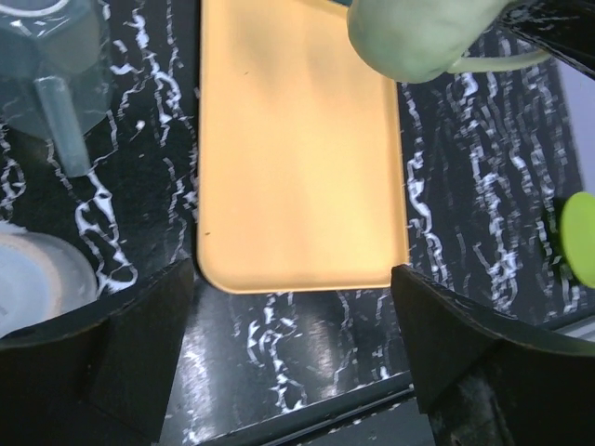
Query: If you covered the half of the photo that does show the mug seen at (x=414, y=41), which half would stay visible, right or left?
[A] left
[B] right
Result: A
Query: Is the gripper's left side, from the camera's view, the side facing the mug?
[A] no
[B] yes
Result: A
